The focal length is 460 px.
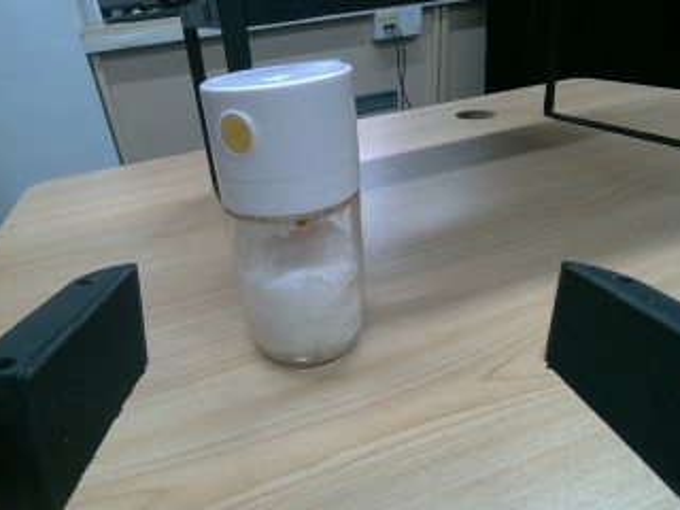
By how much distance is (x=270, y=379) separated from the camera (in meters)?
0.25

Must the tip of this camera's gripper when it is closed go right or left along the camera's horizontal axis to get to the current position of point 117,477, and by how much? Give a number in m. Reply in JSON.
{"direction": "left", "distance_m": 0.101}

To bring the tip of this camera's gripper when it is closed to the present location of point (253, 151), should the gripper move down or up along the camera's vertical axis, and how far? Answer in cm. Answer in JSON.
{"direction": "up", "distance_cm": 5.4}

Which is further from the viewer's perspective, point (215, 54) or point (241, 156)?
point (215, 54)

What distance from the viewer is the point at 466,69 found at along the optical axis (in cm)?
191.2

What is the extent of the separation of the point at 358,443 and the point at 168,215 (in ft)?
1.12

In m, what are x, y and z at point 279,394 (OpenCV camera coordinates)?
(-0.033, 0.074, 0.244)

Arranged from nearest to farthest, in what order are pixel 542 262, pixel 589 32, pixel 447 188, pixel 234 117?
pixel 234 117 < pixel 542 262 < pixel 447 188 < pixel 589 32

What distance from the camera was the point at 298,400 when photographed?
23.9 cm

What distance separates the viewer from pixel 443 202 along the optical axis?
44.6cm

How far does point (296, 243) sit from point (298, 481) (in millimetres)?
108

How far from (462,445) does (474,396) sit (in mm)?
31

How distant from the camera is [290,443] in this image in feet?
0.71

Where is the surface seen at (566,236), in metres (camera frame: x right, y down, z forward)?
(0.173, -0.014, 0.372)

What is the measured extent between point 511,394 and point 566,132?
483mm

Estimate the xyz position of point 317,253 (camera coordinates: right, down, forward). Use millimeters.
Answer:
(-12, -1, 235)

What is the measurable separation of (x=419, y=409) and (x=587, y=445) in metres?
0.07

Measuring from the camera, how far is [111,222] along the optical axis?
467 mm

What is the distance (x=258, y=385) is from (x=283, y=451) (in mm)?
46

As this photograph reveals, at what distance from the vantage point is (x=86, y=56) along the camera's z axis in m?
1.37

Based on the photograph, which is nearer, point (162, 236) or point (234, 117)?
point (234, 117)

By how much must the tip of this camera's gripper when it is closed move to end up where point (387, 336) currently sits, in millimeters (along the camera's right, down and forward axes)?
(29, 41, 166)

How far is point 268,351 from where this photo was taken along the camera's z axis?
0.851 feet

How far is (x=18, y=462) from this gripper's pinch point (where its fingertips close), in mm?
73

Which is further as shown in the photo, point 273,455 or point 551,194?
point 551,194

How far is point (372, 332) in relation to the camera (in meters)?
0.28

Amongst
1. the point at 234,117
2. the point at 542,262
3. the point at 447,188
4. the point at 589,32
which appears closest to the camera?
the point at 234,117
